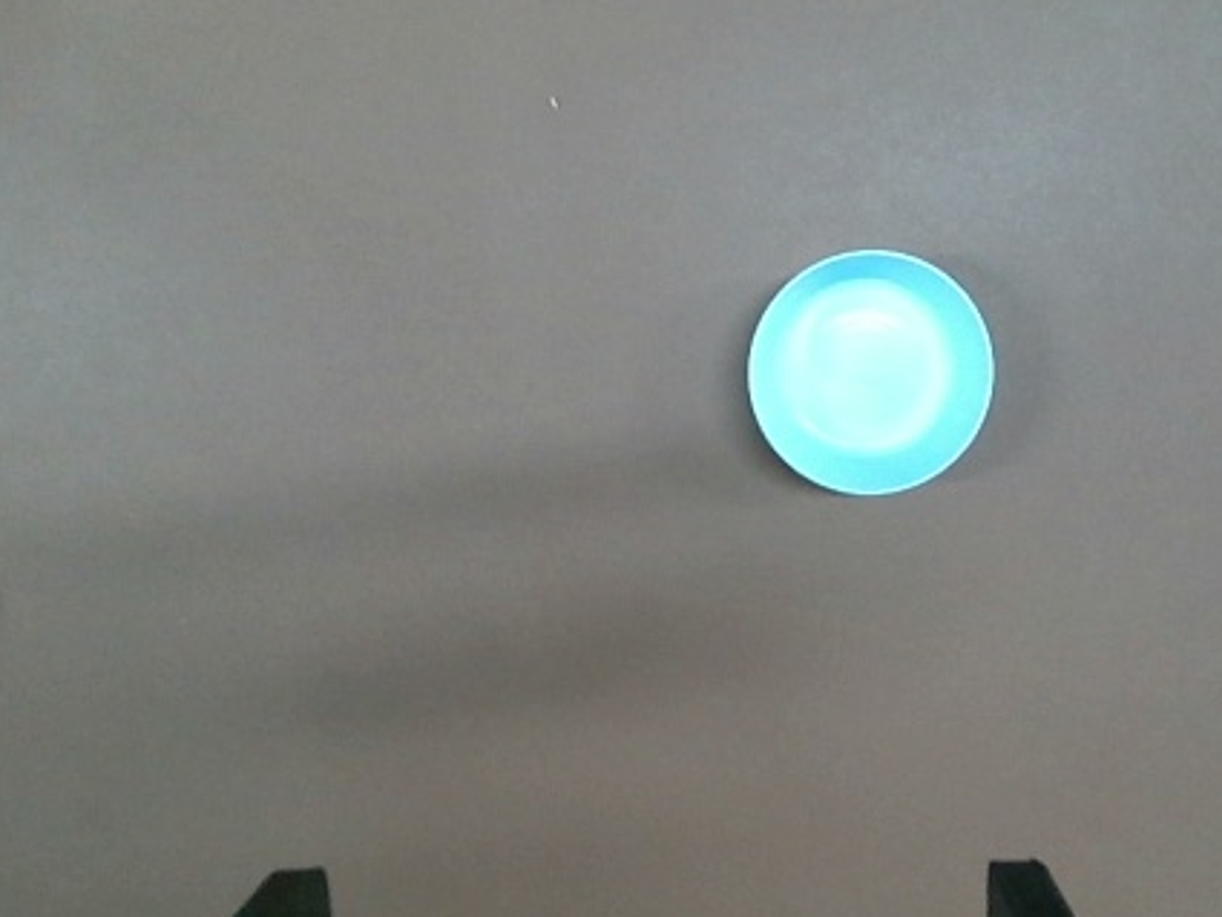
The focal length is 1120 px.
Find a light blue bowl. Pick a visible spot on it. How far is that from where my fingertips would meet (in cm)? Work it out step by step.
Where the fingertips would meet: pixel (661, 883), depth ≈ 16.4 cm
Light blue bowl: pixel (872, 366), depth ≈ 57.4 cm
Ahead = object depth - fingertip depth = 57.4 - 16.4 = 41.0 cm
Right of the fingertips ≈ 8.2 cm
Down from the fingertips ≈ -11.8 cm
Distance = sqrt(ahead^2 + right^2 + down^2) = sqrt(41.0^2 + 8.2^2 + (-11.8)^2) = 43.4 cm
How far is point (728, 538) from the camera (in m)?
0.604
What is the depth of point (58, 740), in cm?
64.3
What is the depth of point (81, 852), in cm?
65.4
